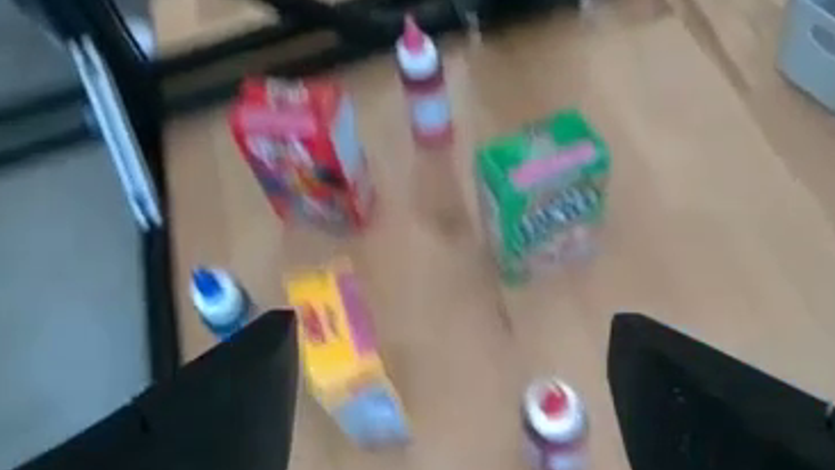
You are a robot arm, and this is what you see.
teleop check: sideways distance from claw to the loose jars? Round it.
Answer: Right 3 inches.
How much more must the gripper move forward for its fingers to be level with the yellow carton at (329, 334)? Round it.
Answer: 10 inches.
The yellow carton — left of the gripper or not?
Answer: Yep.
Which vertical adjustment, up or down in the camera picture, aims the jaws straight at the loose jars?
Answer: Down.
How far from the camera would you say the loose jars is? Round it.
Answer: 15 inches.
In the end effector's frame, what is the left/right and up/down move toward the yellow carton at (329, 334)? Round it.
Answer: Left 2 inches / down 6 inches.
